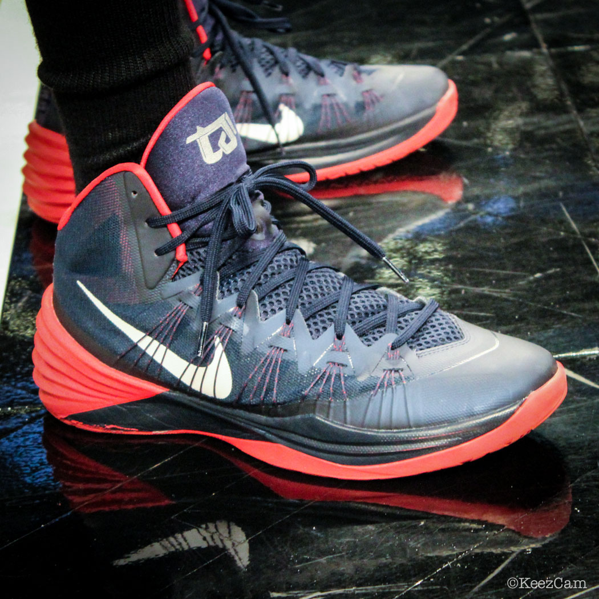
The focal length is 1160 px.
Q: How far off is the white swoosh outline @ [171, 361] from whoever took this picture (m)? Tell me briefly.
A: Along the camera's viewing axis, the white swoosh outline @ [171, 361] is 0.701 m out.
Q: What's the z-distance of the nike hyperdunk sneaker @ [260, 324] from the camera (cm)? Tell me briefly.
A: From where the picture was taken, the nike hyperdunk sneaker @ [260, 324] is about 68.5 cm away.
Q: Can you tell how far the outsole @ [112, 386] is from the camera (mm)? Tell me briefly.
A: The estimated depth of the outsole @ [112, 386] from the camera is 716 mm.
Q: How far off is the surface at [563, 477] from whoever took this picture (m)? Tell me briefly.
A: In camera coordinates, the surface at [563, 477] has a depth of 0.670 m.
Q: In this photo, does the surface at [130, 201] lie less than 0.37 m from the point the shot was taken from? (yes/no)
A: no
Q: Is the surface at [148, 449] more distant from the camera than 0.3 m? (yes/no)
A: yes
